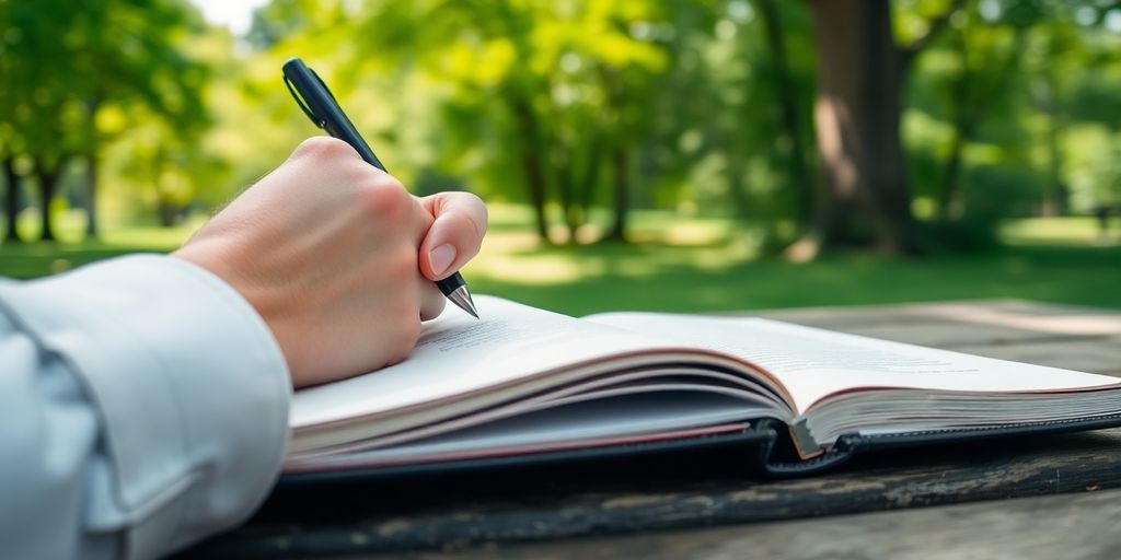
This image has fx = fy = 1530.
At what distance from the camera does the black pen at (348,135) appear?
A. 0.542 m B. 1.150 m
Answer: A. 0.542 m
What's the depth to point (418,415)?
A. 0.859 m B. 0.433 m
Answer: B. 0.433 m
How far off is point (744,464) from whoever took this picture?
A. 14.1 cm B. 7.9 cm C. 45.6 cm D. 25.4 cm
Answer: C. 45.6 cm
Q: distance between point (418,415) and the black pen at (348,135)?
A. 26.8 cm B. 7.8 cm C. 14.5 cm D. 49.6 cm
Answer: C. 14.5 cm
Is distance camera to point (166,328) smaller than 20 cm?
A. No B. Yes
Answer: A. No
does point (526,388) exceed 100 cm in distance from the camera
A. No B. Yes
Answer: A. No
